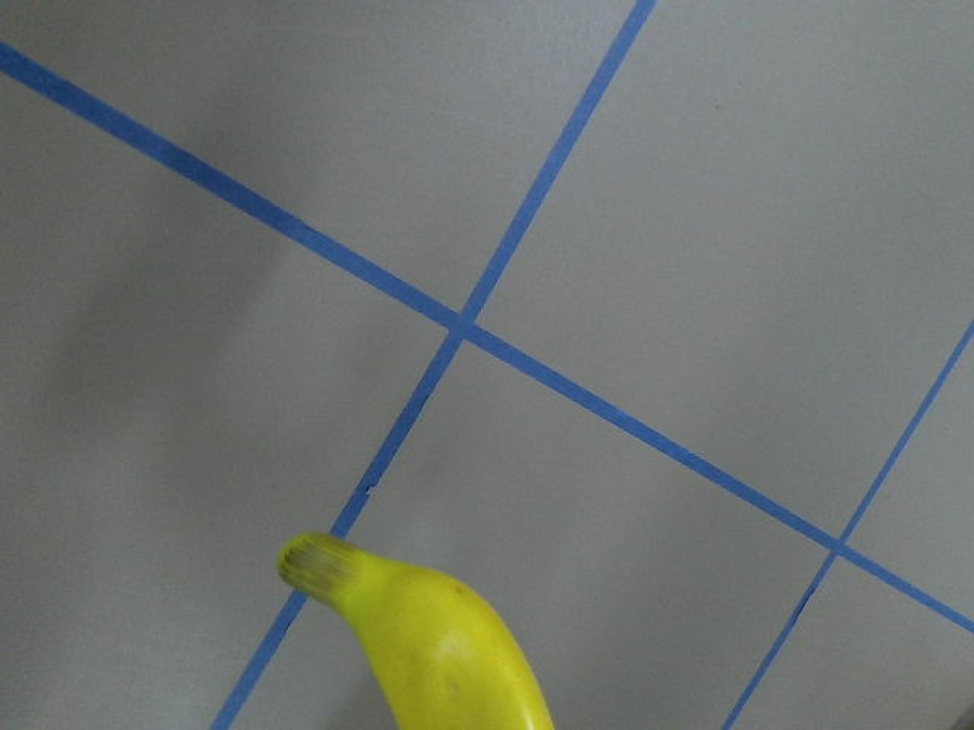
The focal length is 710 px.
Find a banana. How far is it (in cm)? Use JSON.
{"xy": [451, 669], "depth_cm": 16.4}
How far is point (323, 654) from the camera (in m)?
0.403
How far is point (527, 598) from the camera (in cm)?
45.3
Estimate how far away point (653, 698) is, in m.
0.531
